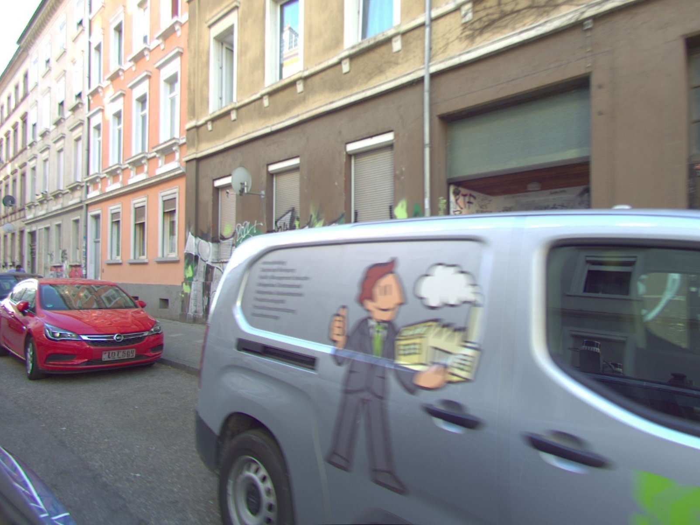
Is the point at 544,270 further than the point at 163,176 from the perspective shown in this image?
No

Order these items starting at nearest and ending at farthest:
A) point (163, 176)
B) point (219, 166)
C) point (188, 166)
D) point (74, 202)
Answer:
point (219, 166) → point (188, 166) → point (163, 176) → point (74, 202)

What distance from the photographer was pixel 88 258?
18323 millimetres

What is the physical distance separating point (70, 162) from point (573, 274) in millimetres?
23561

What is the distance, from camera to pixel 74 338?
6454 millimetres

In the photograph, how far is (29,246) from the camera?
2600 cm

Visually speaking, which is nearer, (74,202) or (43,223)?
(74,202)

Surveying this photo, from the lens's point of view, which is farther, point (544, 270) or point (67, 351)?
point (67, 351)

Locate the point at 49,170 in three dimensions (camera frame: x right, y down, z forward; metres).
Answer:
(-15.19, -4.55, 22.93)

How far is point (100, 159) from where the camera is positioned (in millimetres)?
17494

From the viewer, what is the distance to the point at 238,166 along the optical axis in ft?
31.4

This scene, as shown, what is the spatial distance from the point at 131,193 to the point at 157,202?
221 centimetres

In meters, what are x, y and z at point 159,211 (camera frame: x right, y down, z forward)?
(-5.82, -1.51, 13.67)

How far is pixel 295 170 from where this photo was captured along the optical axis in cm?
933

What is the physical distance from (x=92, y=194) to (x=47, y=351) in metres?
14.0

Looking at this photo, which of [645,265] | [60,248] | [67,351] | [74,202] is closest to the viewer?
[645,265]

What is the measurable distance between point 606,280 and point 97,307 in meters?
7.90

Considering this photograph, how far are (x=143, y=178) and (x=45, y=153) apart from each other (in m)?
13.3

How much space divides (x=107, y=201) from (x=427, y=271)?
1780 centimetres

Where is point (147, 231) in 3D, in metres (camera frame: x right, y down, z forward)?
(-6.44, -0.95, 14.24)

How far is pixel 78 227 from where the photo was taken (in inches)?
782

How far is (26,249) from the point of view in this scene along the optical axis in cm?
2610

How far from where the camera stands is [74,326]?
644 cm
